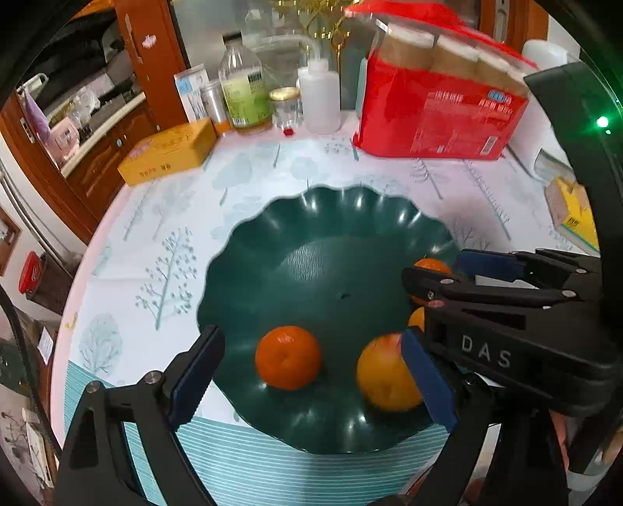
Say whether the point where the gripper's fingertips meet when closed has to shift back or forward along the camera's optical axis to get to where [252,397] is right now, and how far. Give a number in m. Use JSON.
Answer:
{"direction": "forward", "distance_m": 0.020}

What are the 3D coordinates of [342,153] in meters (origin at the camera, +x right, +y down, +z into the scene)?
(0.047, -0.159, 0.317)

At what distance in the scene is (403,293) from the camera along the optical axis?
0.197 m

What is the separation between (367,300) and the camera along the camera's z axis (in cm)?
19.8

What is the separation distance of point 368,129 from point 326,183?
0.318 feet

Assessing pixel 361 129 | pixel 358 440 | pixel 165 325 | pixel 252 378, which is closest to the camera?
pixel 358 440

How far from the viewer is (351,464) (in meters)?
0.133

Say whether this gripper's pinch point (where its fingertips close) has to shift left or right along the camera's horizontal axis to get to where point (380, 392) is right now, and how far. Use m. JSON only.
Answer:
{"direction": "right", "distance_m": 0.042}

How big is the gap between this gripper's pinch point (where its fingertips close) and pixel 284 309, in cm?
7.2

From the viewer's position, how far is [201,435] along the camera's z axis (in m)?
0.148

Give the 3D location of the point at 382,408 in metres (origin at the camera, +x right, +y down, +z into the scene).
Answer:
(0.046, 0.092, 0.128)

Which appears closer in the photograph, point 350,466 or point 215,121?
point 350,466

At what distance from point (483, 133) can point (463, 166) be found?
6.7cm

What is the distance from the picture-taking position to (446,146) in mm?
277

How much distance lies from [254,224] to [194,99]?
1.149 feet

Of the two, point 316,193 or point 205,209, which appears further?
point 205,209

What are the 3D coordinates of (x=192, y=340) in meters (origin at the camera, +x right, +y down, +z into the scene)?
(-0.108, 0.071, 0.194)

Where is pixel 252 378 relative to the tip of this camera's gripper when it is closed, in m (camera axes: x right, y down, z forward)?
(-0.043, 0.052, 0.033)

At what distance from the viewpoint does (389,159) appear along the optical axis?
30.5 cm

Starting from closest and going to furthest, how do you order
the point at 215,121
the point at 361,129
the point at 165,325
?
the point at 165,325 < the point at 361,129 < the point at 215,121

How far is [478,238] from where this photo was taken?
22.6 cm

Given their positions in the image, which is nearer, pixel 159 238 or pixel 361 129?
pixel 159 238

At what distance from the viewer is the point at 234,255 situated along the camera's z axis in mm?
213

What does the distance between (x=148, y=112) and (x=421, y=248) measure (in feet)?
5.742

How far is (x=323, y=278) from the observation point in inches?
8.34

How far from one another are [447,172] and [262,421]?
0.366m

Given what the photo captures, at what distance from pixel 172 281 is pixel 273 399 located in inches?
6.43
